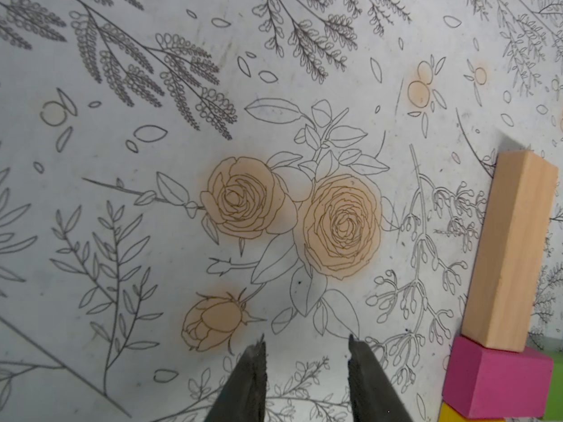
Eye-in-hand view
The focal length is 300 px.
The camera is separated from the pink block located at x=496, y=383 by 5.4 inches.
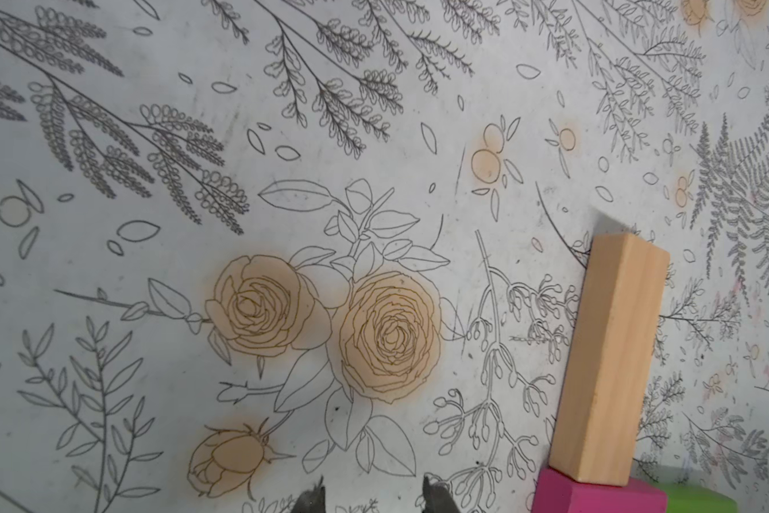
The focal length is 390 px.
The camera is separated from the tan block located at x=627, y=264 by 5.7 inches.
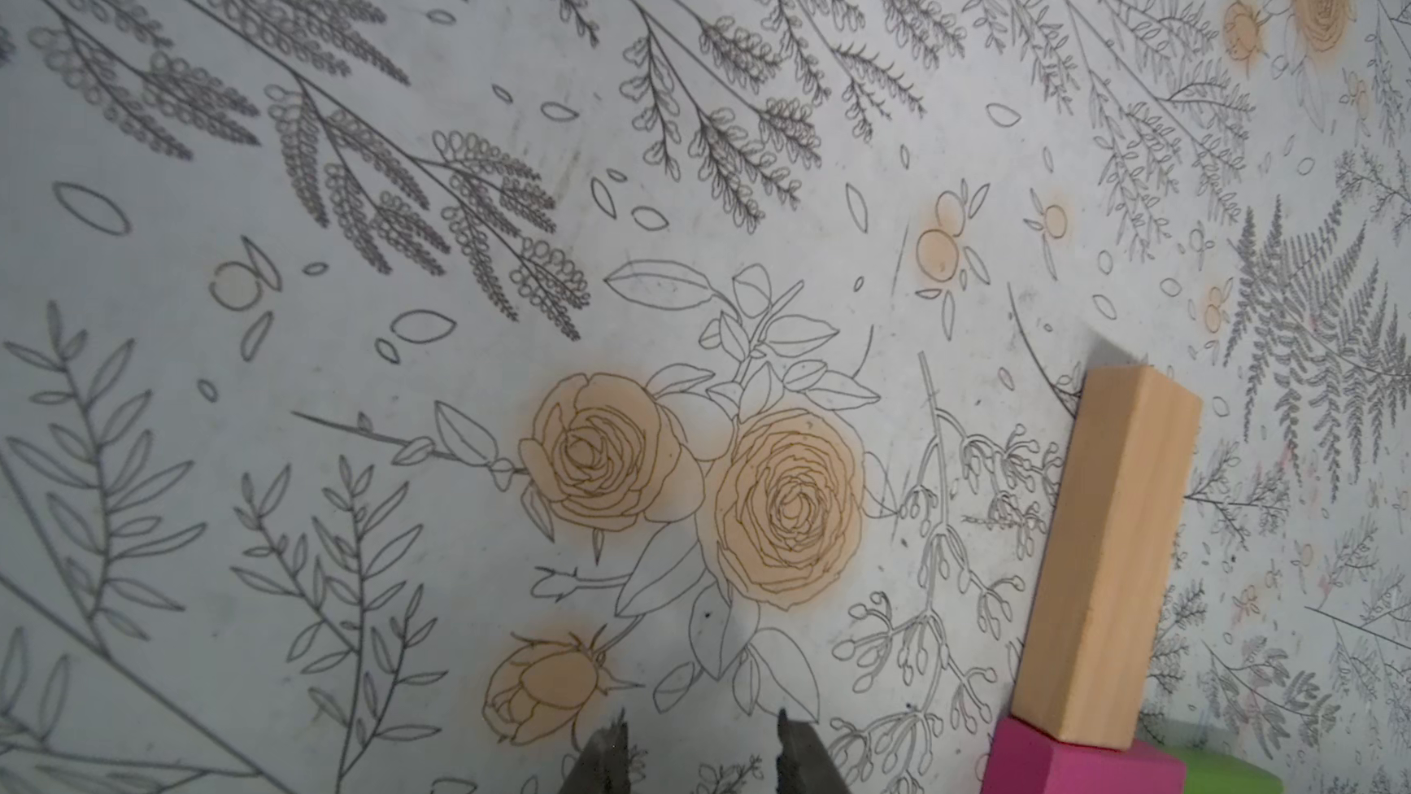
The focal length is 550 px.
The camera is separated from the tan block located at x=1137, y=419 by 5.3 inches.
